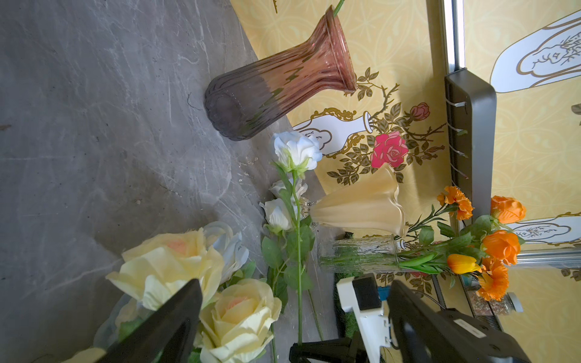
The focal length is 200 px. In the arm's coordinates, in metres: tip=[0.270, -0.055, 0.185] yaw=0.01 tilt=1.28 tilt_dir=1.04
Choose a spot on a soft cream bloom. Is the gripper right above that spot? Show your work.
Soft cream bloom: pixel (172, 259)
Where the gripper would land: (112, 292)
Error right in the picture ≈ -0.002 m
Error up in the picture ≈ 0.020 m
Picture right, in the arm's axes = (cos(yaw), sin(yaw)) = (cos(0.01), sin(0.01)) = (1.000, 0.010)
Picture up, in the arm's axes = (-sin(yaw), cos(yaw)) = (-0.010, 1.000)
Move = error right × picture right + error up × picture up = -0.002 × (1.000, 0.010) + 0.020 × (-0.010, 1.000) = (-0.002, 0.020) m
Goal = tip + move = (0.270, -0.055) + (-0.002, 0.020) = (0.268, -0.035) m
Length of the move = √((-0.002)² + 0.020²) = 0.02010 m
Lined up (within 0.02 m)? 0.02010 ≥ 0.02, so no
